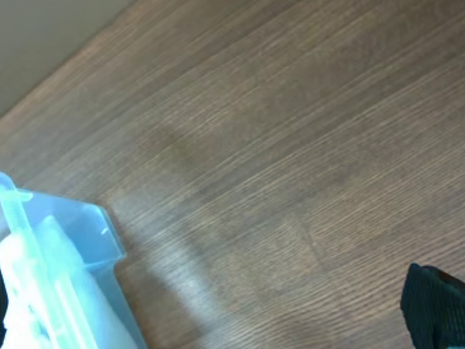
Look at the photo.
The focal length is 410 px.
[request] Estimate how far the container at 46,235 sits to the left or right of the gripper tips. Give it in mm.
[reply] Roughly 127 millimetres to the left for the container at 46,235.
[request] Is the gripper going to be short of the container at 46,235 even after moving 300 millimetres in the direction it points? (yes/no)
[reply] no
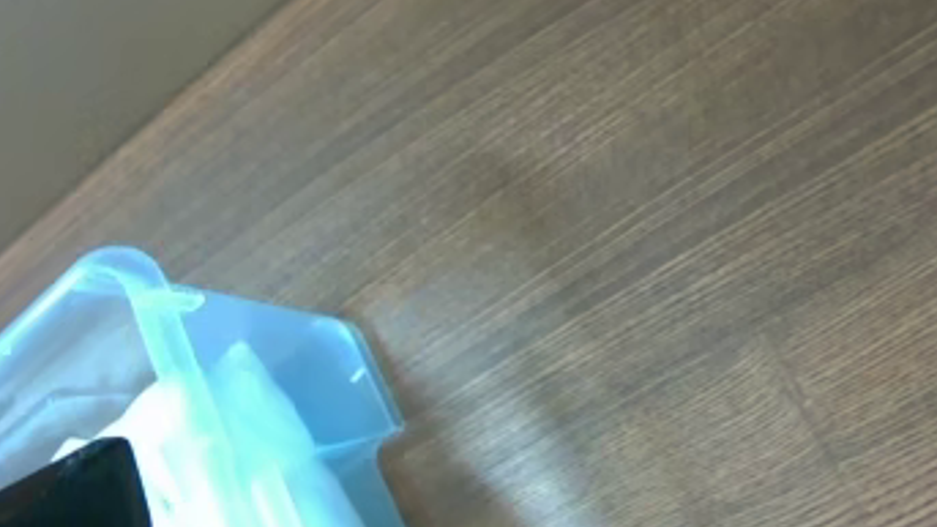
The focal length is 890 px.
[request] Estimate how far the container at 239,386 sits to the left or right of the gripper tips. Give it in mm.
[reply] Roughly 126 millimetres to the left for the container at 239,386.
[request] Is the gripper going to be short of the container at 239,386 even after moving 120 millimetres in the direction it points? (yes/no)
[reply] yes
